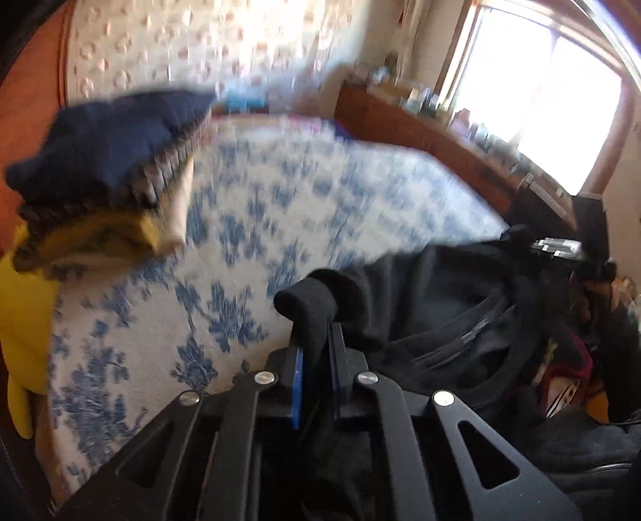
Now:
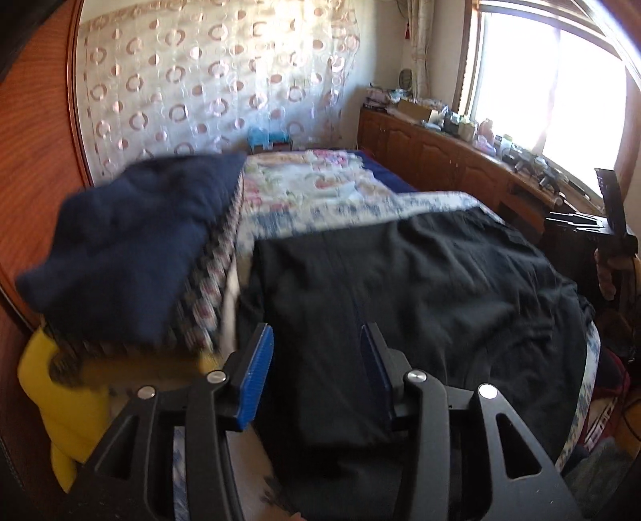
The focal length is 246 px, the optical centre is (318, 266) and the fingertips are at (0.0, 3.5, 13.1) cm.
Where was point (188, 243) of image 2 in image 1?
[154, 133]
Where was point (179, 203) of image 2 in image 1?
[152, 105]
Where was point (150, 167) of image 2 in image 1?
[136, 96]
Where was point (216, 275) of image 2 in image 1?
[172, 157]
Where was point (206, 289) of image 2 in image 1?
[159, 160]
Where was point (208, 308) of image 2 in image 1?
[157, 170]
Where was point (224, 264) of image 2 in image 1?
[181, 156]
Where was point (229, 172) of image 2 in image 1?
[201, 101]
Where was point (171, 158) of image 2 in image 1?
[155, 90]
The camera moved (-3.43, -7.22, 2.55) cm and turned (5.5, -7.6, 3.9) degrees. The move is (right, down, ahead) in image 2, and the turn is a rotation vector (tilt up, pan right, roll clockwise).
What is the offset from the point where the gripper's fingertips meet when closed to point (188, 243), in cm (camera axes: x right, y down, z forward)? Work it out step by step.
Same point in image 1: (154, 133)
Lens distortion: too large to triangulate
Depth by eye ≈ 15.9 cm
Right of the camera ≈ -9.4 cm
Down from the camera ≈ -1.7 cm
Offset = (right, down, depth) − fingertips = (-9.4, -1.7, 15.9) − (0.0, 3.5, 13.1) = (-9.4, -5.2, 2.8) cm
If I closed now, would that point be between the fingertips? no
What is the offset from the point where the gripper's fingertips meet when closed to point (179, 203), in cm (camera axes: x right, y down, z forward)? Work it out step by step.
Same point in image 1: (152, 105)
Lens distortion: too large to triangulate
Depth by eye ≈ 16.3 cm
Right of the camera ≈ -10.7 cm
Down from the camera ≈ -4.8 cm
Offset = (right, down, depth) − fingertips = (-10.7, -4.8, 16.3) − (0.0, 3.5, 13.1) = (-10.7, -8.3, 3.2) cm
If I closed now, would that point be between the fingertips? no
